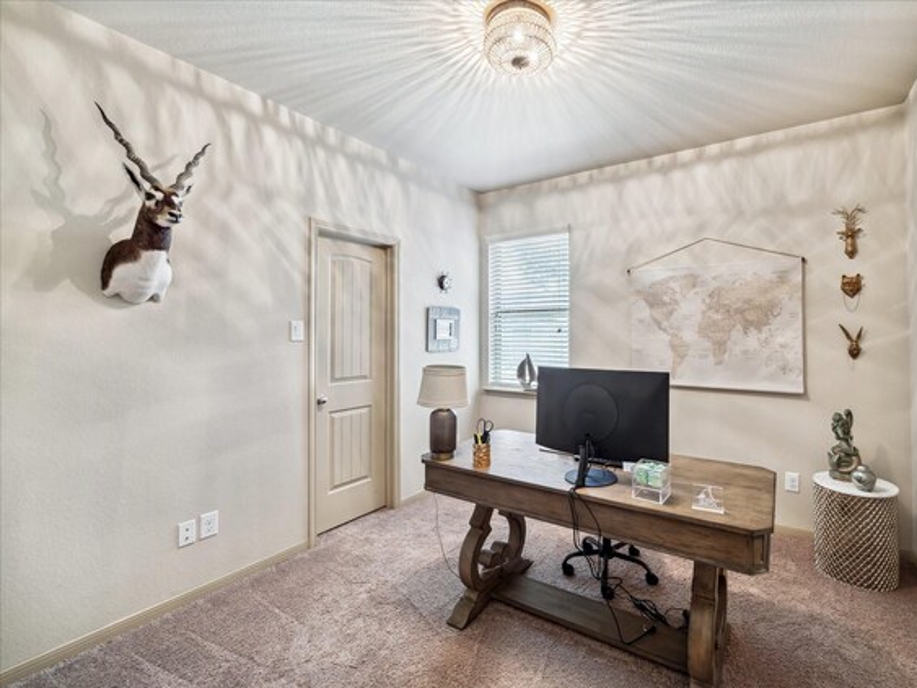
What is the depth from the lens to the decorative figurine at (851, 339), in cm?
276.2
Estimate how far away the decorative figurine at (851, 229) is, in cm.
276.4
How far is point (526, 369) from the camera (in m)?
3.94
